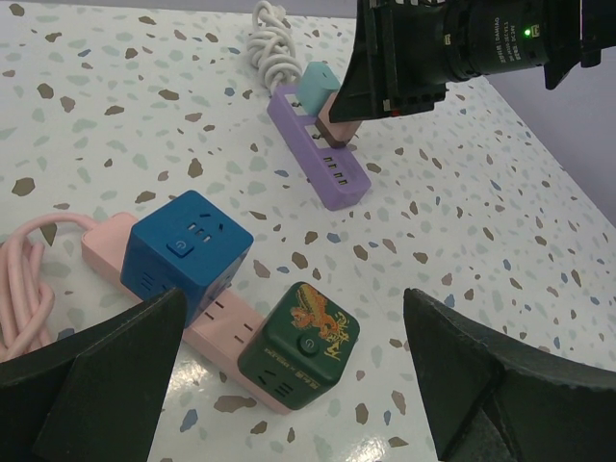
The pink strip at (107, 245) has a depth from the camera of 0.272 metres.
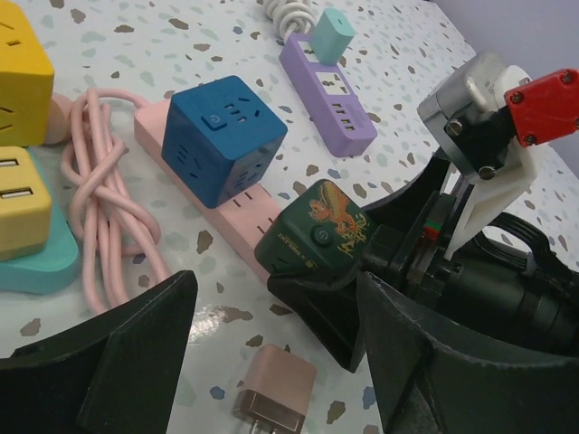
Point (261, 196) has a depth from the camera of 0.284 metres.
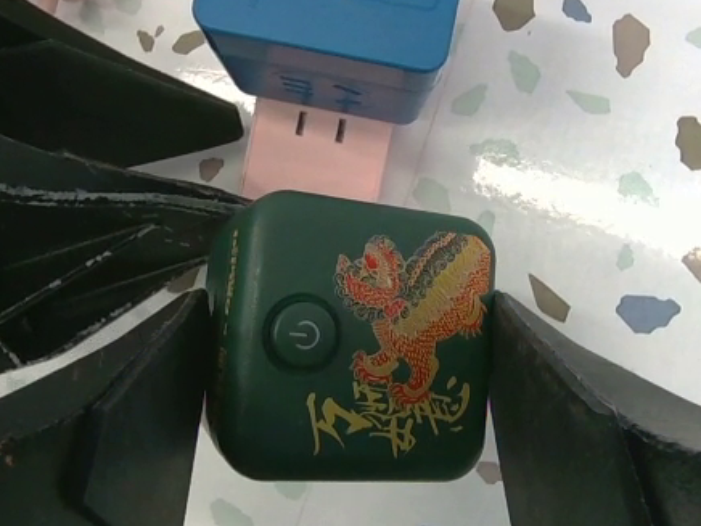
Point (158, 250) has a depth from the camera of 0.177 metres.
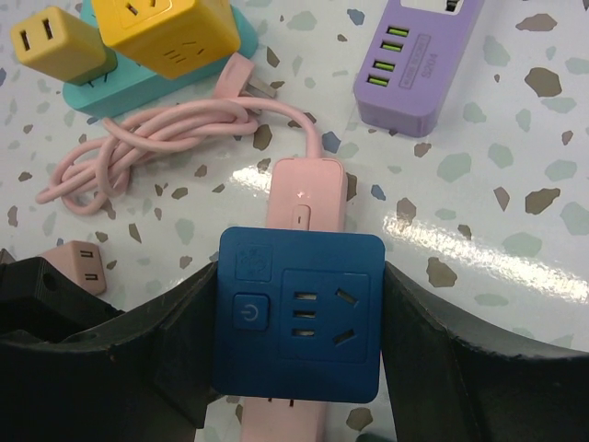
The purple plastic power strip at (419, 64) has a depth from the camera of 0.201 metres.
